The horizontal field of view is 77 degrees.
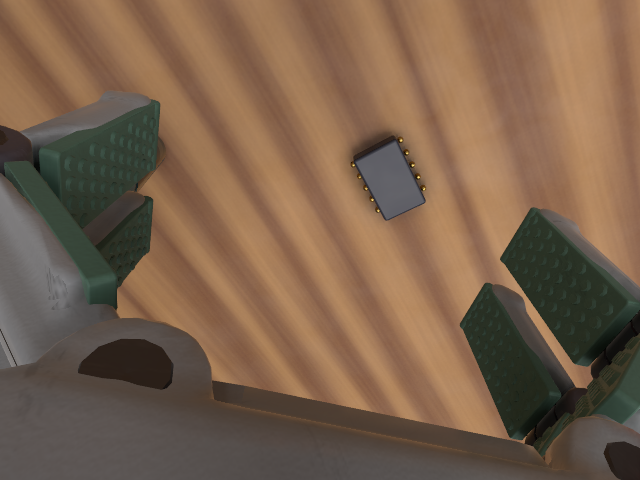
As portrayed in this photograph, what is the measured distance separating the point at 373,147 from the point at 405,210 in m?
0.050

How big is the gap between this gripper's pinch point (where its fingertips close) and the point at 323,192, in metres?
0.171

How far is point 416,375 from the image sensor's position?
0.386m

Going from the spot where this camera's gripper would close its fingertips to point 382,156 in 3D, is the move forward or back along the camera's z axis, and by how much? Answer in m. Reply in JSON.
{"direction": "forward", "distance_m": 0.137}

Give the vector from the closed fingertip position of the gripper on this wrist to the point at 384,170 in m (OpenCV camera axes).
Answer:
(0.040, -0.043, 0.141)

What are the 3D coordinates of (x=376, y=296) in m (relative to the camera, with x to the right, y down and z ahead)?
(0.048, 0.048, 0.342)

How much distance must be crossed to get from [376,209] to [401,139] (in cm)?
5.4

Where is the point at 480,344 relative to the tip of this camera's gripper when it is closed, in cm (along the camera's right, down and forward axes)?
(4.9, 3.8, 0.3)

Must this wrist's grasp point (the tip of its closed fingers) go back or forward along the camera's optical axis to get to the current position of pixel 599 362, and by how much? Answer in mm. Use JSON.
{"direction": "back", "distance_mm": 37}

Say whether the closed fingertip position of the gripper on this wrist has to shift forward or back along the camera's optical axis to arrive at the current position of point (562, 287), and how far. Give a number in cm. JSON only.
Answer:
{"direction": "back", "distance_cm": 2.6}

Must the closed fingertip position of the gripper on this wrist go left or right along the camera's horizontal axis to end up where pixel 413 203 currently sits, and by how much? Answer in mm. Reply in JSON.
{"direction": "right", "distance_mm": 62}

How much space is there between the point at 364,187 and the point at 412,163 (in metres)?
0.037

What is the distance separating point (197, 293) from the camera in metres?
0.347

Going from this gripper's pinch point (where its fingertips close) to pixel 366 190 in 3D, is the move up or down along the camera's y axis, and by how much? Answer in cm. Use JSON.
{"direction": "up", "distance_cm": 3.2}

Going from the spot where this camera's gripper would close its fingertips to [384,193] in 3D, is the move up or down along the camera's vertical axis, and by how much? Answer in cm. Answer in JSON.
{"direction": "up", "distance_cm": 2.9}

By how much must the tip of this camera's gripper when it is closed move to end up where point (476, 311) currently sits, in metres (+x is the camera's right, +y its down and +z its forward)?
(0.050, 0.028, 0.010)

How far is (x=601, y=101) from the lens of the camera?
25.9 centimetres

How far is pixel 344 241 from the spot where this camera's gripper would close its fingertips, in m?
0.188

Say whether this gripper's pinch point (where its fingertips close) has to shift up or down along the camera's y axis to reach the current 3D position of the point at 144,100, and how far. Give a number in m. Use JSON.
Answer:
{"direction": "up", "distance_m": 0.033}

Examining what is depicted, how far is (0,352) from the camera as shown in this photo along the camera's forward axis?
7.4cm
